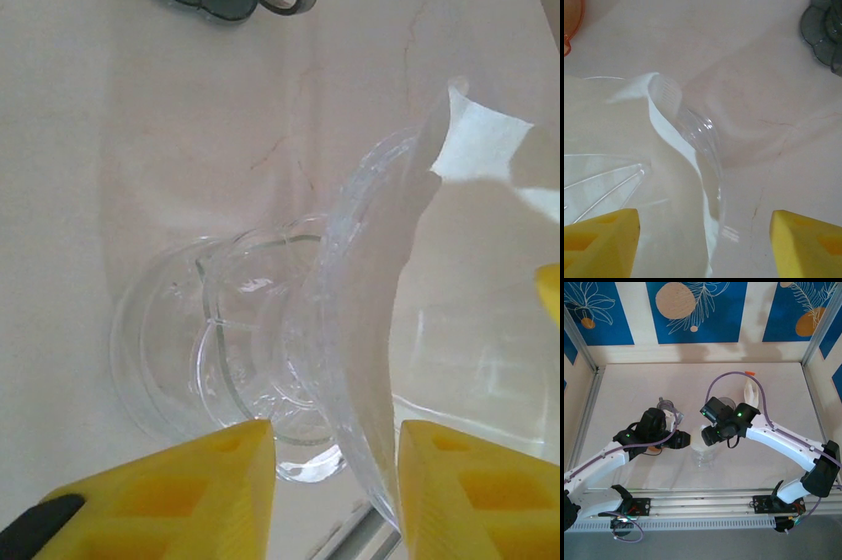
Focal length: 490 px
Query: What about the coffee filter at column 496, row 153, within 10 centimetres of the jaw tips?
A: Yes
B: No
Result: A
